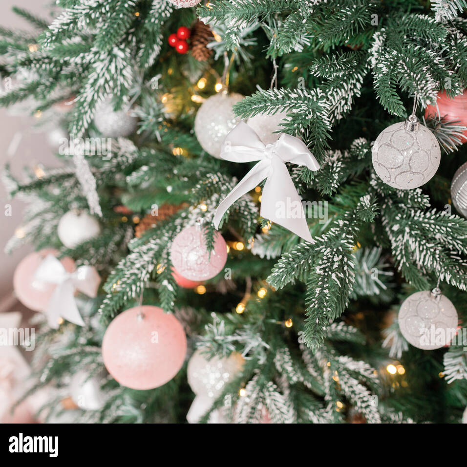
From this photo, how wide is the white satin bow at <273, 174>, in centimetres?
Approx. 9.2 cm.

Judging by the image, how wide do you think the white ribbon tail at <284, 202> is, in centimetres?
Approx. 3.4 cm.

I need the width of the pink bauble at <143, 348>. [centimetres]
Approx. 8.4 cm.

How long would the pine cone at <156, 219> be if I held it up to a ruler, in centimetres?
Approx. 6.9 cm.

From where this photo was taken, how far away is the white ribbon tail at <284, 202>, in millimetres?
Approx. 372 mm.

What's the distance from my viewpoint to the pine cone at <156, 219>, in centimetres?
Approx. 55.5 cm.

